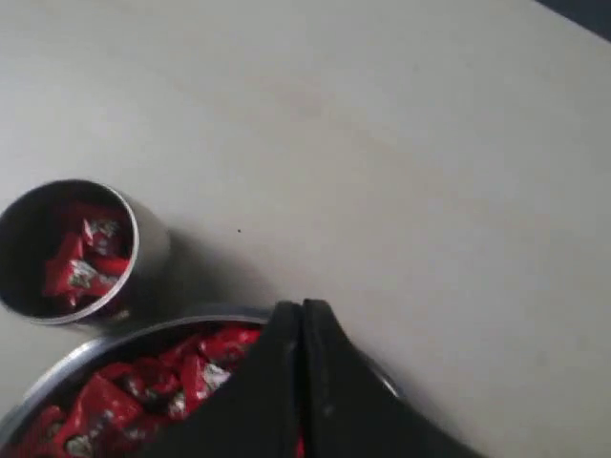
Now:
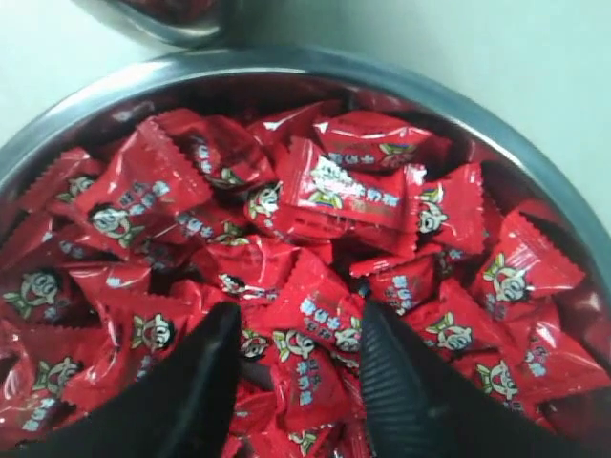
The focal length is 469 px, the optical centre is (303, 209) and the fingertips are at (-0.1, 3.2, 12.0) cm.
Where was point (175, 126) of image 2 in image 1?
[112, 374]
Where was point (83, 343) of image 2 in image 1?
out of view
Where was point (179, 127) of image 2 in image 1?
[115, 373]
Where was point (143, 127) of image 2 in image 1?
[92, 380]
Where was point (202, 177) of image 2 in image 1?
[134, 400]
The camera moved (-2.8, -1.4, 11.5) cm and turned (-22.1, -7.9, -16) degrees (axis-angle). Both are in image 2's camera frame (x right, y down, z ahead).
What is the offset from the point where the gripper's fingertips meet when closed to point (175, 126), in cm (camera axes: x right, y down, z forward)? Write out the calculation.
Same point in image 1: (112, 374)
Lens distortion: small, but the parallax is too slight for a reliable depth
Estimated depth ≈ 14.0 cm
Right of the camera = (x - centre x) · depth / focal length = (175 - 303) · 14.0 / 469 = -3.8 cm
Down from the camera = (y - centre y) · depth / focal length = (126 - 209) · 14.0 / 469 = -2.5 cm
From the fingertips = (right, down, depth) - fingertips = (-3.8, -2.5, 14.0) - (-0.1, 3.2, 12.0) = (-3.7, -5.7, 2.0) cm
Between the fingers? no
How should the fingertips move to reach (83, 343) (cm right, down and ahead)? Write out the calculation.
Same point in image 1: out of view, so can't triangulate
Estimated depth ≈ 16.3 cm
Right of the camera = (x - centre x) · depth / focal length = (83 - 303) · 16.3 / 469 = -7.6 cm
Down from the camera = (y - centre y) · depth / focal length = (343 - 209) · 16.3 / 469 = 4.7 cm
From the fingertips = (right, down, depth) - fingertips = (-7.6, 4.7, 16.3) - (-0.1, 3.2, 12.0) = (-7.5, 1.5, 4.3) cm
Between the fingers? no
